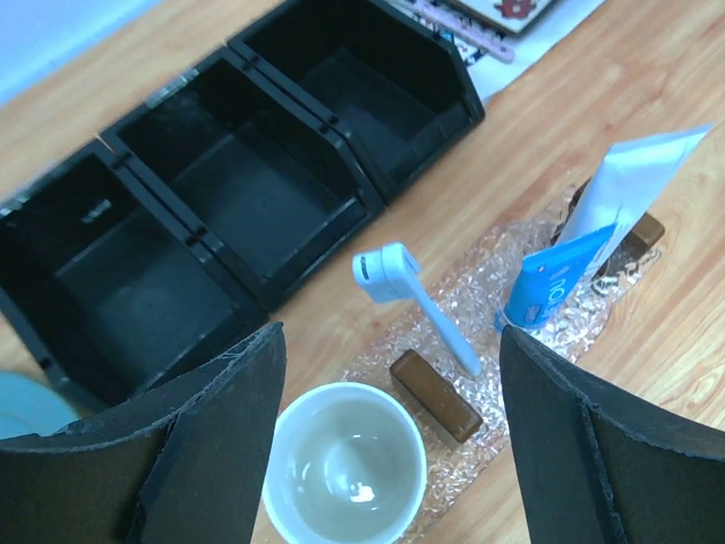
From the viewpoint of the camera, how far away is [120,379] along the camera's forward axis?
1.203 ft

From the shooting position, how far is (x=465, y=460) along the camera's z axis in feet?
1.081

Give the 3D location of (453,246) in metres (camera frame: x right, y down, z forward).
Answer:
(0.075, -0.021, 0.397)

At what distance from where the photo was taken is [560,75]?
17.87 inches

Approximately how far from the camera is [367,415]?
281 millimetres

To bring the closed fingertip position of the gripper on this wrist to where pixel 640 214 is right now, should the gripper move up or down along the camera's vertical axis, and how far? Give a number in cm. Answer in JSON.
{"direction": "up", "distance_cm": 4.9}

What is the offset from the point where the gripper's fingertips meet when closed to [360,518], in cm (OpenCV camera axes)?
(-1.0, 12.2, 12.8)

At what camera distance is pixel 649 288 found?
0.366 meters

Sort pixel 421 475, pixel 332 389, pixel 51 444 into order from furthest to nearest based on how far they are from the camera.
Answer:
1. pixel 332 389
2. pixel 421 475
3. pixel 51 444

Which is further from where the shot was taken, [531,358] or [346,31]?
[346,31]

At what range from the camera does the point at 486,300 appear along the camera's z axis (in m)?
0.356

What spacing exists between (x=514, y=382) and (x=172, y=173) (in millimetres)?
389

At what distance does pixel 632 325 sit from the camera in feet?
1.170

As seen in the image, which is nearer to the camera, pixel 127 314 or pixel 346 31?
pixel 127 314

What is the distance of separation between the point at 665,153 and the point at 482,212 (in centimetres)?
20.2

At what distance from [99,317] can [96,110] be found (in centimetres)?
21.7

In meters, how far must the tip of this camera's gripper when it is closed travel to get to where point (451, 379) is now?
0.190

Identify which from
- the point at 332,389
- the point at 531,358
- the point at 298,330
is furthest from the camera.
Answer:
the point at 298,330

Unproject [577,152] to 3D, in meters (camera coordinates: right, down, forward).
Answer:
(0.190, -0.106, 0.420)

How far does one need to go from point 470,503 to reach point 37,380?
333 mm

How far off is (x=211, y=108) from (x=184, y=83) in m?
0.037

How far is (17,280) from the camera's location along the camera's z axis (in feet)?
1.195

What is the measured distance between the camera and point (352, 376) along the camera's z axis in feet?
1.193

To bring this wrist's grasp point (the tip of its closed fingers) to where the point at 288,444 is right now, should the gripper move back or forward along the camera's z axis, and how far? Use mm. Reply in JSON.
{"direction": "forward", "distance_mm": 111}

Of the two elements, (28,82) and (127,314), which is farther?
(28,82)

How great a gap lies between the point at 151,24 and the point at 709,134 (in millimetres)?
560

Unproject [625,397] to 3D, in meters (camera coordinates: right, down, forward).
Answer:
(0.050, 0.024, 0.090)
